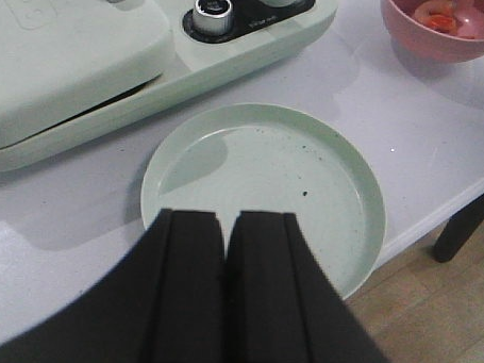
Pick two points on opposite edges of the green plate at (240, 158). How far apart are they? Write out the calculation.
True size ≈ 18.3 cm
Edges: (158, 146), (384, 226)
Size in the image = √((384 − 158)² + (226 − 146)²) = 240 px
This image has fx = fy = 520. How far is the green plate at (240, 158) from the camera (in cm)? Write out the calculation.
Distance = focal length × true size / size in the image = 520 × 18.3 / 240 = 39.6 cm
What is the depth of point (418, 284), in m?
1.249
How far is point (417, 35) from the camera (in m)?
0.480
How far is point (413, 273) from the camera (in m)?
1.266
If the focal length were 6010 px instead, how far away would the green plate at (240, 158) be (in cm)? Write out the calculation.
Distance = focal length × true size / size in the image = 6010 × 18.3 / 240 = 458.3 cm
